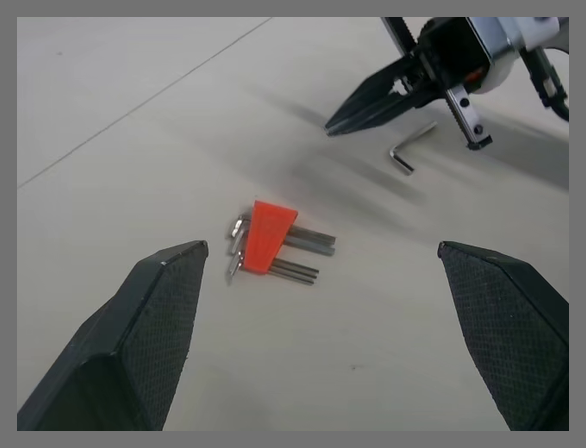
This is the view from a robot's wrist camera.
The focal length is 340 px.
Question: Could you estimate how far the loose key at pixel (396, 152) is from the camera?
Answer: ~270 mm

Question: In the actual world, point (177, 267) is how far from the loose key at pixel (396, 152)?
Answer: ~229 mm

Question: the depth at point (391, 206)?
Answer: ~241 mm

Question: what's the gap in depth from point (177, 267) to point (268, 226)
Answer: ~137 mm

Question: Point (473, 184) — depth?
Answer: ~260 mm

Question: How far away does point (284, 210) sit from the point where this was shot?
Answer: ~223 mm

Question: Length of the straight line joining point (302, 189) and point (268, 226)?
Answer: ~43 mm

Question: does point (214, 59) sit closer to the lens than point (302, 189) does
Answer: no

